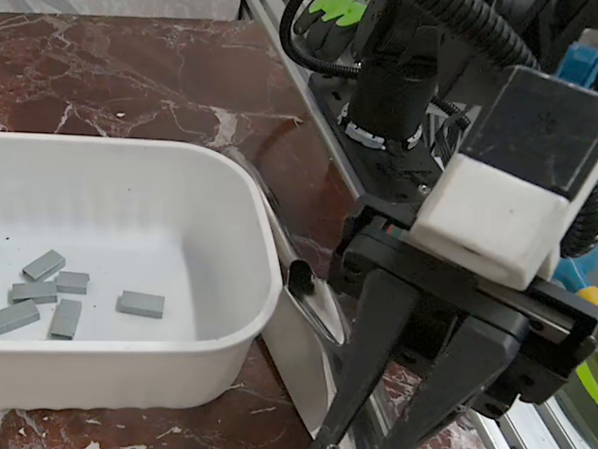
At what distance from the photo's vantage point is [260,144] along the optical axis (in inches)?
20.59

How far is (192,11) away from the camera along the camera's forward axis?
2.523 feet

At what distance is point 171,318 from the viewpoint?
34.6cm

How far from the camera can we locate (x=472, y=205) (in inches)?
6.79

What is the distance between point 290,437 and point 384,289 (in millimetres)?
117

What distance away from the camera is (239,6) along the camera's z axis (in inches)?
31.10

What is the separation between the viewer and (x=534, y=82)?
0.177 metres

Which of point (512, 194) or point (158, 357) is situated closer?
point (512, 194)

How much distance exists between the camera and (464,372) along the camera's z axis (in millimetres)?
222

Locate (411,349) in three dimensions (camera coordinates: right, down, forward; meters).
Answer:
(0.044, 0.049, 0.244)

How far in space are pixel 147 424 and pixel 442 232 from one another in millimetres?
191

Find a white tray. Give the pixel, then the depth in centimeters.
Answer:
(40, 380), 24.6 centimeters

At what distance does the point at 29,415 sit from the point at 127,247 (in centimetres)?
13.7

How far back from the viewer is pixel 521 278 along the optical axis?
0.567 feet

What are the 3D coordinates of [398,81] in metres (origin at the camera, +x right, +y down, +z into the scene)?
(0.070, -0.099, 0.501)

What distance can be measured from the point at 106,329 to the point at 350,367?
0.164 m

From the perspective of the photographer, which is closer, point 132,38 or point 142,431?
point 142,431

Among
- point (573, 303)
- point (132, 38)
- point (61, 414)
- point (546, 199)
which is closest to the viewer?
point (546, 199)
